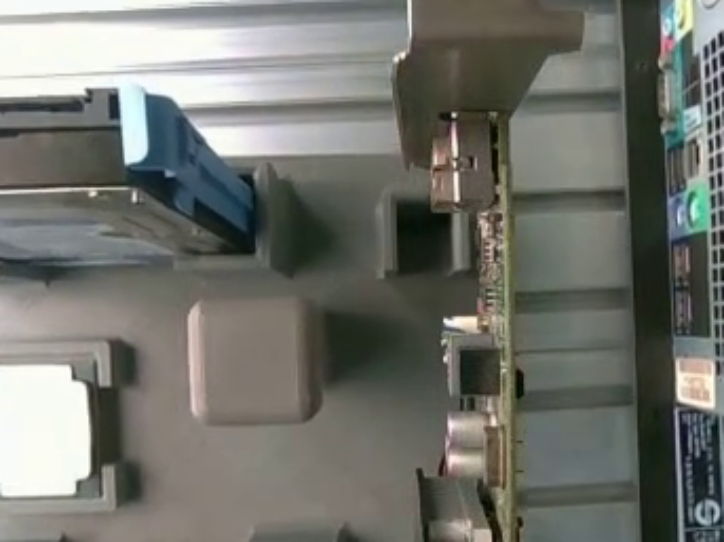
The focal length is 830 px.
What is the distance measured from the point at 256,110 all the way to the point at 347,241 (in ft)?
0.211

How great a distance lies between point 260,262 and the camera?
29.6cm

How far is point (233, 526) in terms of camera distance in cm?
32.7

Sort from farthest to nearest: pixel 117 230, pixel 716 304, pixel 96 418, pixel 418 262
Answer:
pixel 96 418
pixel 418 262
pixel 716 304
pixel 117 230

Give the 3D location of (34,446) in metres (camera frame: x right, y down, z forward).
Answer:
(-0.123, 0.066, 0.316)

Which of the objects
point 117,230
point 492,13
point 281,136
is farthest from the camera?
point 281,136

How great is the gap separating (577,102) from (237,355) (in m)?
0.206

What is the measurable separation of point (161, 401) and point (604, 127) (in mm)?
208

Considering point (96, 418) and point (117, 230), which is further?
point (96, 418)

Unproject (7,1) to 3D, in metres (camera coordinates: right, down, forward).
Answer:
(-0.140, -0.107, 0.353)

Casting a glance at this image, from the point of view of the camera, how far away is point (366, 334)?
0.331 m

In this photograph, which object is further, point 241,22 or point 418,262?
point 241,22

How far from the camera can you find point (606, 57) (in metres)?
0.339

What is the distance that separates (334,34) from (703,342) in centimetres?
18.7

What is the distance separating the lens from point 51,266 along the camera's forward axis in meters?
0.332

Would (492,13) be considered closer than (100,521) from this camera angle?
Yes

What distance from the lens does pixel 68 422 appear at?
316mm

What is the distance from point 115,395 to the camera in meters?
0.332

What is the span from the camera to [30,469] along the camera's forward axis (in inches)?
12.42

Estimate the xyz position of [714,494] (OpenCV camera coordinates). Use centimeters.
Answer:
(13.7, 8.6, 30.6)

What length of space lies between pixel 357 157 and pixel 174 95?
0.078m

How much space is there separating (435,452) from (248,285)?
0.326 feet

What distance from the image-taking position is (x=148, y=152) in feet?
0.577
